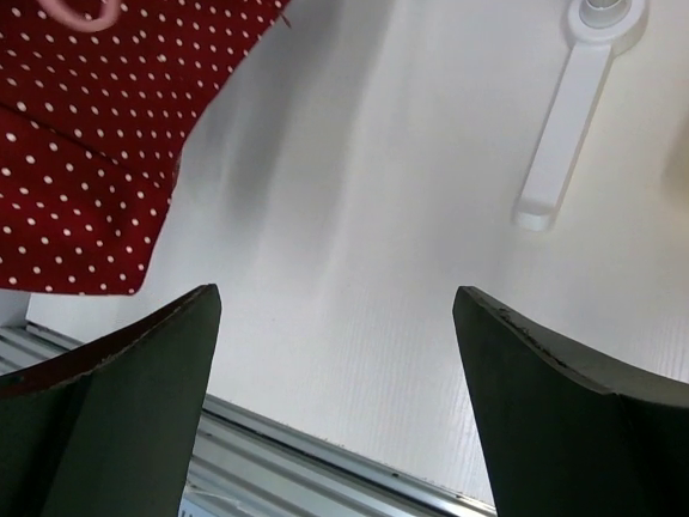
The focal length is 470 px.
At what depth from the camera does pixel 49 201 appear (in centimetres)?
26.2

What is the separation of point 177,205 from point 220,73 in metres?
0.308

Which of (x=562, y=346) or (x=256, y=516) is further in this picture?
(x=256, y=516)

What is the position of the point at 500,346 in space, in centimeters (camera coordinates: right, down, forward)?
(3.8, 2.1, 10.9)

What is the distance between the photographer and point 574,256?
1.305 feet

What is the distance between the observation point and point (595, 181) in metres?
0.400

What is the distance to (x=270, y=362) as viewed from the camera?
50.9cm

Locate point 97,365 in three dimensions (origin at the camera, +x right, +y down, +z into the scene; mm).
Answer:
(-42, 18, 73)

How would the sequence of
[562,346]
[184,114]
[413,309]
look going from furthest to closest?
[413,309]
[184,114]
[562,346]

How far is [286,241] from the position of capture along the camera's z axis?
527 millimetres

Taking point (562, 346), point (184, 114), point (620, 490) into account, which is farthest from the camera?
point (184, 114)

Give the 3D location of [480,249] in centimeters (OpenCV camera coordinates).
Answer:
(13.0, -1.0, 43.3)

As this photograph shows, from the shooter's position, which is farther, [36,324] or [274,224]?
[36,324]

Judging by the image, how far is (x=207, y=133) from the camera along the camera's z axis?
60.4 centimetres

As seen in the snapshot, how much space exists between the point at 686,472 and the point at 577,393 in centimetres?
2.3

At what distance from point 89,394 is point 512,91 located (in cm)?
46.9

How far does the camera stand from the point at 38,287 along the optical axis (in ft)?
0.893

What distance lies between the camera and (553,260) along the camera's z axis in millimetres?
405

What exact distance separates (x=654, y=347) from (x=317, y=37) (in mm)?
493

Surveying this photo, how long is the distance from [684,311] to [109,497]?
421 millimetres

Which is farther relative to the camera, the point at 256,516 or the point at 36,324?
the point at 36,324

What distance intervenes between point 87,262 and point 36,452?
0.262m

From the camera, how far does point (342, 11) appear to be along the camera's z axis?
549mm
